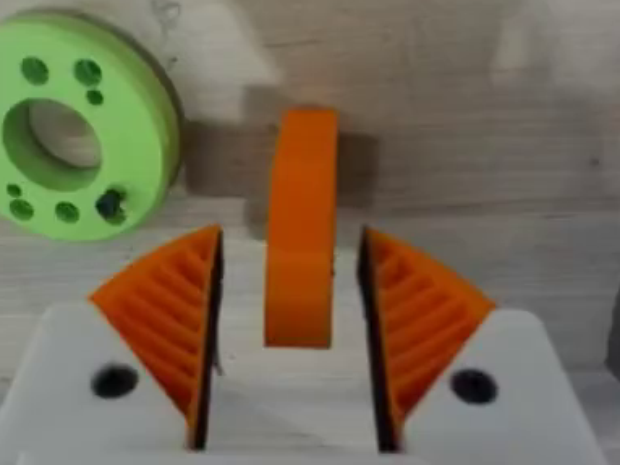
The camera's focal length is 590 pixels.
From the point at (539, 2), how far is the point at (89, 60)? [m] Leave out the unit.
0.157
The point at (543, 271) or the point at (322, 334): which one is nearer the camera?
point at (322, 334)
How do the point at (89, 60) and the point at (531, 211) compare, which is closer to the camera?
point at (89, 60)
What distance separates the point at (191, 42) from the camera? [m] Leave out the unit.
0.216
